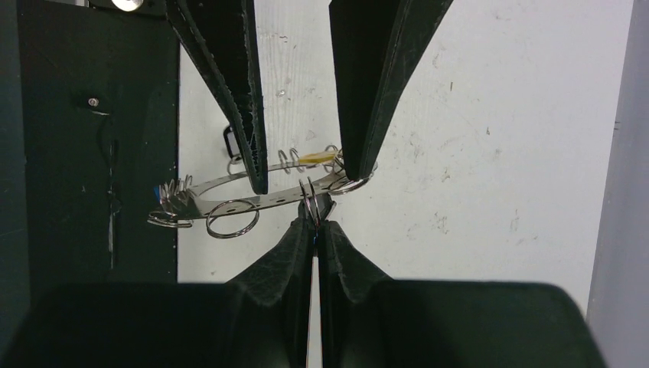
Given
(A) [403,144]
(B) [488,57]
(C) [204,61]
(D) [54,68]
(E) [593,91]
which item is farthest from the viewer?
(E) [593,91]

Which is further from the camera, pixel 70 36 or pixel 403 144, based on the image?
pixel 403 144

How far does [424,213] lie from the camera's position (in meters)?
0.467

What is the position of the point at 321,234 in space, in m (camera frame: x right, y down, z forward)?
(0.000, 0.019, 0.128)

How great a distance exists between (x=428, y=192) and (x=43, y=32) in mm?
461

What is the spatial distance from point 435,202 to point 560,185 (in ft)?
0.829

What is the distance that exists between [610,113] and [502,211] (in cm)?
28.0

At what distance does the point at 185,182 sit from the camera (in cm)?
35.5

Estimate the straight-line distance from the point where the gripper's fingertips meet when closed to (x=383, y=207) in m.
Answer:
0.308

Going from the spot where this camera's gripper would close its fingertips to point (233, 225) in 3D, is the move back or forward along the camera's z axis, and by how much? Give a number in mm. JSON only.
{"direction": "forward", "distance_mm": 234}

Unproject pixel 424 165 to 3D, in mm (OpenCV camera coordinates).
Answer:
(141, -25, 457)

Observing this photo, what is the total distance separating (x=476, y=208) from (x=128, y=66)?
482mm

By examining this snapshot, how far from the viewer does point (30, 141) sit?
0.309m

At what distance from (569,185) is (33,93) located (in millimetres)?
740

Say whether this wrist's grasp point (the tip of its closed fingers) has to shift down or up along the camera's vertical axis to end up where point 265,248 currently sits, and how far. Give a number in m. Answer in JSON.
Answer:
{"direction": "down", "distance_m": 0.060}

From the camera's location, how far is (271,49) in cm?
37.2

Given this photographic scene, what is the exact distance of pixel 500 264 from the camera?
527 millimetres

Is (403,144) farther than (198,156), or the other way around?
(403,144)

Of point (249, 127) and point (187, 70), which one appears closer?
point (249, 127)

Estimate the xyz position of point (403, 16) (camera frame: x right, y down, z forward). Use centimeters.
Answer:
(2.2, -4.6, 9.1)

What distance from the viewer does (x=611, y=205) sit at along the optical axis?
23.75 inches

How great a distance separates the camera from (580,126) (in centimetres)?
54.9

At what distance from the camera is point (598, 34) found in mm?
536

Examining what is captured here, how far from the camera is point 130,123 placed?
335 mm

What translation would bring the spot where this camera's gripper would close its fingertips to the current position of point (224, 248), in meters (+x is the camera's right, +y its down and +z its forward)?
(-0.109, 0.056, 0.233)

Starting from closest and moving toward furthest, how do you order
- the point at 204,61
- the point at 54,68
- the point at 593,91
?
the point at 204,61 → the point at 54,68 → the point at 593,91

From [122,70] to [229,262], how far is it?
231 mm
